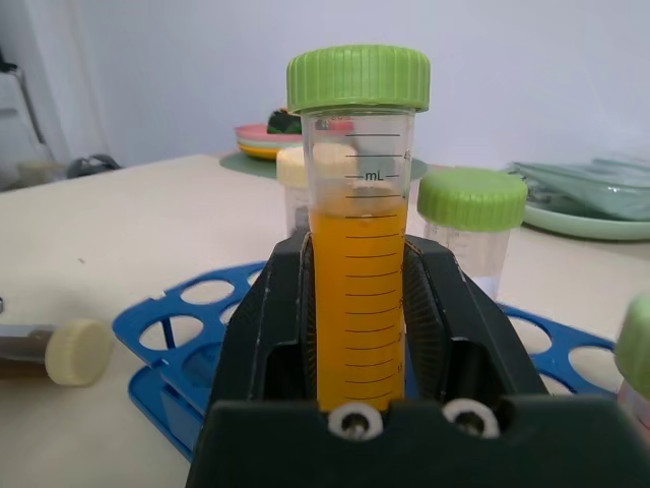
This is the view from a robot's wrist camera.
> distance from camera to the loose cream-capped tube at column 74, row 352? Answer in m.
~0.200 m
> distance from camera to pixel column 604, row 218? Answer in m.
~0.344 m
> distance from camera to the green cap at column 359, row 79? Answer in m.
~0.077 m
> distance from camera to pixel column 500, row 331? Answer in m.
~0.066 m
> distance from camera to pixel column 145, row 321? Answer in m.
~0.181 m
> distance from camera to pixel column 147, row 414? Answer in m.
~0.184 m
